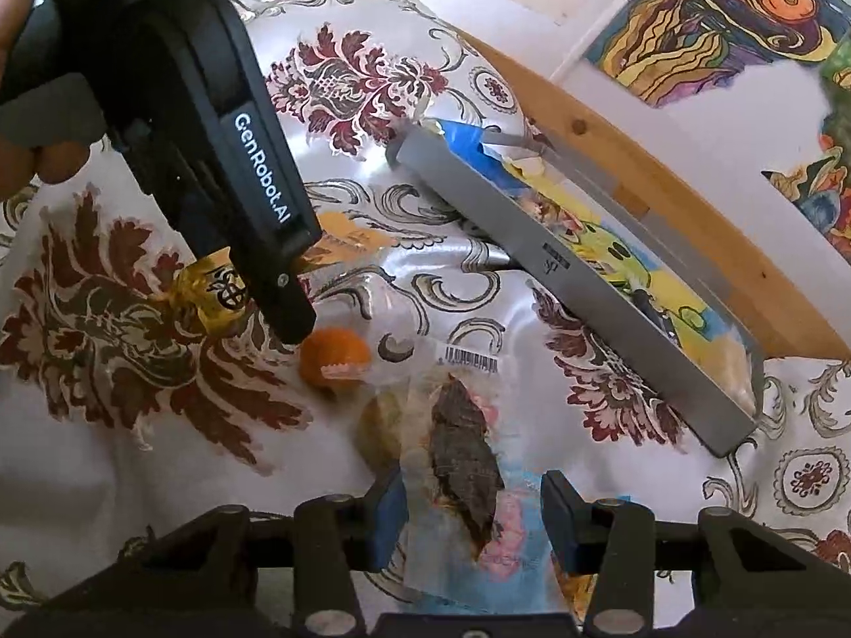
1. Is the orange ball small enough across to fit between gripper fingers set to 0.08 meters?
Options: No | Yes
Yes
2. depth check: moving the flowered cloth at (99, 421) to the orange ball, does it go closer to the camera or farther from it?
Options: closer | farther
farther
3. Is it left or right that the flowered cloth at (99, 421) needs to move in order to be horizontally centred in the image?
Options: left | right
right
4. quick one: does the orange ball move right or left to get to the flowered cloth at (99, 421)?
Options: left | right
left
